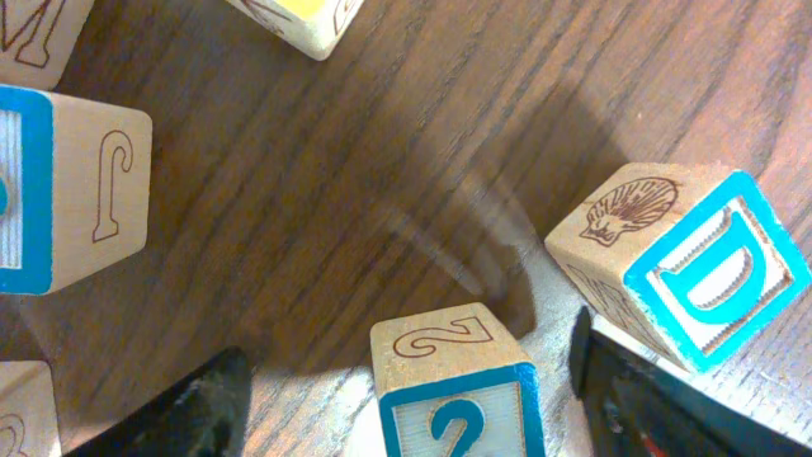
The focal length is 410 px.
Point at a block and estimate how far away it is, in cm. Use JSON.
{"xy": [454, 370], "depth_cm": 7.6}
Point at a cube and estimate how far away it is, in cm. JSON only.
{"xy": [74, 141], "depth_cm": 6.4}
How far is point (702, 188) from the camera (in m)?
0.076
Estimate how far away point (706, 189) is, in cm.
7.5
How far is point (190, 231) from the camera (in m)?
0.095
